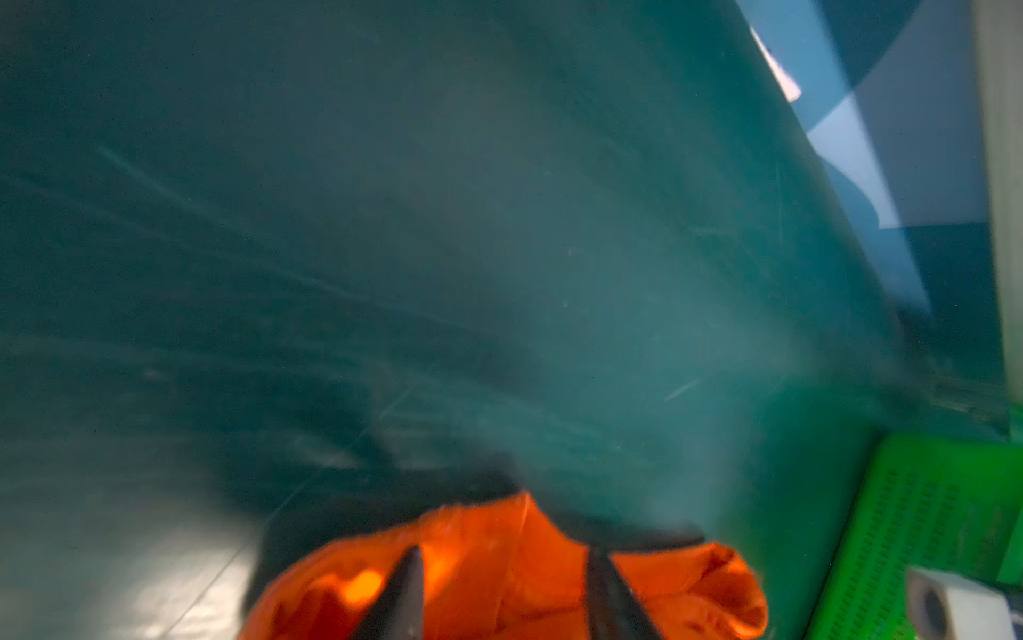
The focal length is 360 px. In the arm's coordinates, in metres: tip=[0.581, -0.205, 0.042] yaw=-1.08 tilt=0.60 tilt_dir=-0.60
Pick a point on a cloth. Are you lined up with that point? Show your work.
Cloth: pixel (506, 569)
Where the gripper would land if lowered straight down: (462, 478)
Offset right in the picture ≈ 0.012 m
Offset up in the picture ≈ -0.031 m
Picture right, in the arm's axes = (cos(yaw), sin(yaw)) = (cos(-1.08), sin(-1.08)) = (0.471, -0.882)
Picture up, in the arm's axes = (-sin(yaw), cos(yaw)) = (0.882, 0.471)
Move = offset right · picture right + offset up · picture up = 0.012 · (0.471, -0.882) + (-0.031) · (0.882, 0.471) = (-0.022, -0.025) m
New position = tip + move = (0.581, -0.205) + (-0.022, -0.025) = (0.559, -0.230) m
Length of the move = √((-0.022)² + (-0.025)²) = 0.033 m
Lined up (within 0.02 m)? 0.033 ≥ 0.02, so no
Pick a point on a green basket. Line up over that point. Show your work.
Green basket: pixel (914, 492)
Where the gripper would land if lowered straight down: (462, 478)
Offset right in the picture ≈ 0.417 m
Offset up in the picture ≈ -0.130 m
Picture right, in the arm's axes = (cos(yaw), sin(yaw)) = (cos(-1.08), sin(-1.08)) = (0.471, -0.882)
Picture up, in the arm's axes = (-sin(yaw), cos(yaw)) = (0.882, 0.471)
Move = offset right · picture right + offset up · picture up = 0.417 · (0.471, -0.882) + (-0.130) · (0.882, 0.471) = (0.082, -0.429) m
New position = tip + move = (0.581, -0.205) + (0.082, -0.429) = (0.663, -0.634) m
Length of the move = √(0.082² + (-0.429)²) = 0.437 m
Lined up to begin with (within 0.02 m)? 0.437 ≥ 0.02, so no
